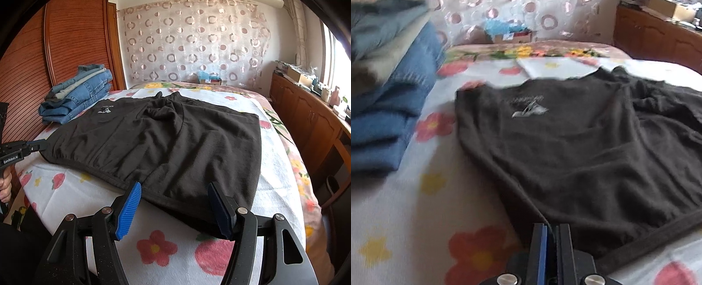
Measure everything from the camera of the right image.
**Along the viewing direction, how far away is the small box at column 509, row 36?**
~1.89 m.

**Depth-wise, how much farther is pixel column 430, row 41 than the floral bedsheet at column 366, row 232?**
~0.12 m.

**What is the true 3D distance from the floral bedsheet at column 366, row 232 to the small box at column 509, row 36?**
~1.95 m.

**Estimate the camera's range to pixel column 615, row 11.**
~2.12 m.

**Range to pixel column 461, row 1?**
~1.82 m.

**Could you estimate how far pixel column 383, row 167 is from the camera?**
~0.20 m.

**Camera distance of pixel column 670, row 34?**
~1.58 m.

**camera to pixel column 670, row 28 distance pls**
~1.56 m.

